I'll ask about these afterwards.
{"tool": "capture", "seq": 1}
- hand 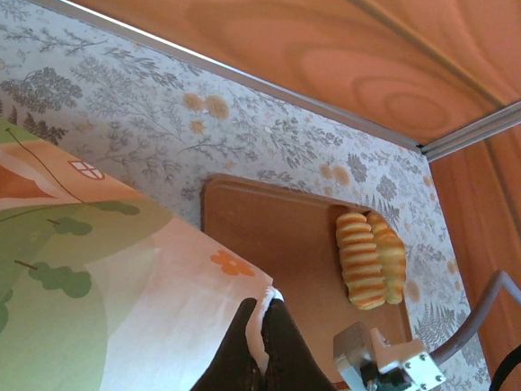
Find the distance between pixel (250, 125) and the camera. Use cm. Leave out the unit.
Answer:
53.9
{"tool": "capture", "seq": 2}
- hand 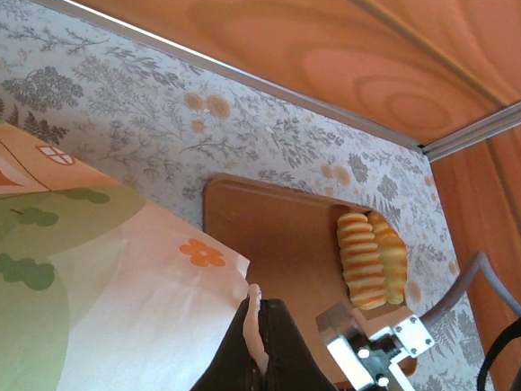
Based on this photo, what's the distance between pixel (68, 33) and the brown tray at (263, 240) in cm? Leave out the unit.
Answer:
34.7
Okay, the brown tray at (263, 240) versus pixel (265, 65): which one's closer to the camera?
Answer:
brown tray at (263, 240)
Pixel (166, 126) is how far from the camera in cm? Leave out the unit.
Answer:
44.4
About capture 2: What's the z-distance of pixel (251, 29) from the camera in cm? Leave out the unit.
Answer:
52.3
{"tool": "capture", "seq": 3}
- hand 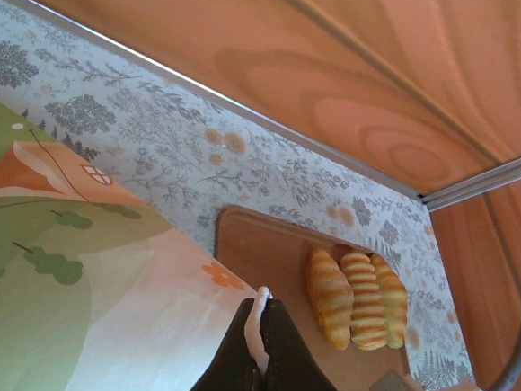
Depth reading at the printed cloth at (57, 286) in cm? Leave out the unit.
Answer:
23.0
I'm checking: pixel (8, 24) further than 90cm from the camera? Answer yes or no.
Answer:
No.
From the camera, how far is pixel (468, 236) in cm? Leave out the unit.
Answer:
86.7
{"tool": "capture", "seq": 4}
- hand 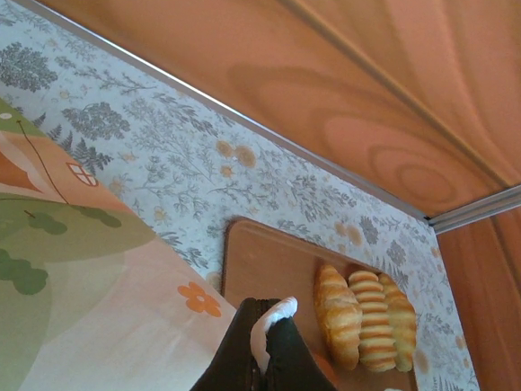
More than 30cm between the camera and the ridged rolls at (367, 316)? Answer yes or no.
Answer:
Yes.
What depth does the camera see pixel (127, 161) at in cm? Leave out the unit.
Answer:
40.9
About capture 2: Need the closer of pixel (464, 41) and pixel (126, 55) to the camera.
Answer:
pixel (126, 55)
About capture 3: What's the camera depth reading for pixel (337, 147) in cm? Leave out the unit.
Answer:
75.3
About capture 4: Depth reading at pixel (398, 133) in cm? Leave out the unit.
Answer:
68.1
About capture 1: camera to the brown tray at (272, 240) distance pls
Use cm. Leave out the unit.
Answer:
48.1
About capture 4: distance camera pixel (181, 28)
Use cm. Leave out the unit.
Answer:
47.8
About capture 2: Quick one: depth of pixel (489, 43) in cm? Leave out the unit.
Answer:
59.9
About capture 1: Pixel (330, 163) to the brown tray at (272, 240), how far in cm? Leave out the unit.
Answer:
21.9
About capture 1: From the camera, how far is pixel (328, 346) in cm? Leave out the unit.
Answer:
47.5
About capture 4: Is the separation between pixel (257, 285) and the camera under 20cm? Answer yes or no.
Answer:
No.
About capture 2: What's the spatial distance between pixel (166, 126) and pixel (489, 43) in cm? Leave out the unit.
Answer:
56.1
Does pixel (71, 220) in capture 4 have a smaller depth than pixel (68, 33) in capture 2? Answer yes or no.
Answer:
Yes.
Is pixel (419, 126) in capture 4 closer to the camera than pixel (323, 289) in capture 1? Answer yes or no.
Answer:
No.
